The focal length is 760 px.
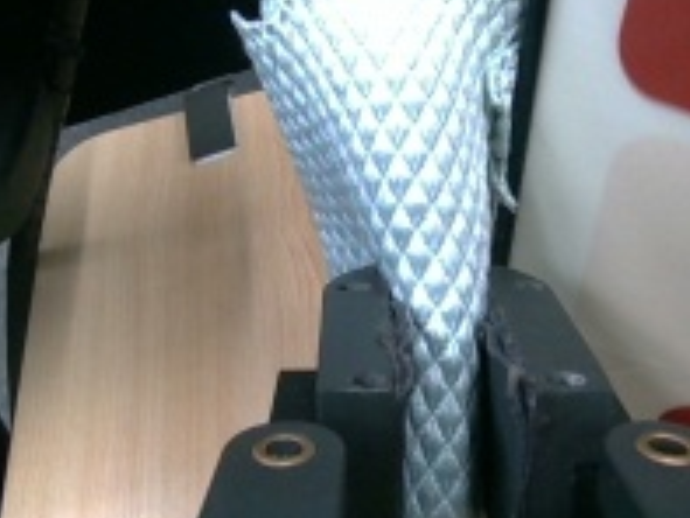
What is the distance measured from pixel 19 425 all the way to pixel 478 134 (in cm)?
23.1

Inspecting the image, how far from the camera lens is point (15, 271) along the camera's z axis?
30.8 centimetres

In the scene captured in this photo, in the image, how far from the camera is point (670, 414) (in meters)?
0.09

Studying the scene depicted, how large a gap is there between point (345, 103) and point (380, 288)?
0.073 feet

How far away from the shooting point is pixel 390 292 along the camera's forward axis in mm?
91

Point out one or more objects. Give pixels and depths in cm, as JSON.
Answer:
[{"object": "pale quilted cloth", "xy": [390, 134], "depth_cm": 8.8}]

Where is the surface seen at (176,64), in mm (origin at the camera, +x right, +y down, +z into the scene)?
(-79, -91, 365)

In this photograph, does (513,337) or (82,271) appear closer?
(513,337)

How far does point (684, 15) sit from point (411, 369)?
0.05m

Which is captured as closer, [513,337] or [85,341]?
[513,337]

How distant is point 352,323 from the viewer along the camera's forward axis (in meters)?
0.08

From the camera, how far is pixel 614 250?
0.321ft

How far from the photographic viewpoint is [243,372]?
0.26 meters

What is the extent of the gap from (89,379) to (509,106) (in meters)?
0.22

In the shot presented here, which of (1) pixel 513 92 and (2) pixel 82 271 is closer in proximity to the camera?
(1) pixel 513 92

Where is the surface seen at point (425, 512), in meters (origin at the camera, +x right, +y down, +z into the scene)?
(0.010, 0.031, 0.091)

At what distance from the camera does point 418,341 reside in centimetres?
9.0

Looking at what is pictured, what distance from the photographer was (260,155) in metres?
0.32
